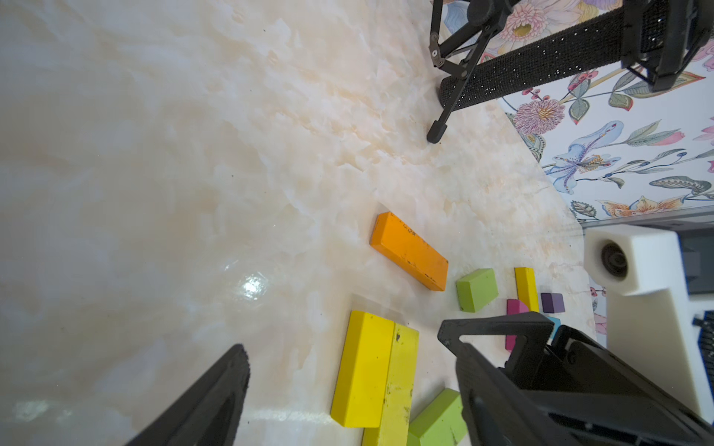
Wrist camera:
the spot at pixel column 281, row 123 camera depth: 167 millimetres
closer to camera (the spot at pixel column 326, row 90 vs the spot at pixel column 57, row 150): the spot at pixel column 57, row 150
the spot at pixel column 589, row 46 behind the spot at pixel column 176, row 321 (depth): 97 millimetres
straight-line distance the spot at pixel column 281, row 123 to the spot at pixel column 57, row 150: 103 millimetres
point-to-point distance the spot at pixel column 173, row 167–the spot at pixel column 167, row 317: 67 millimetres
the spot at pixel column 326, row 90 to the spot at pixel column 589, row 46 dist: 227 millimetres
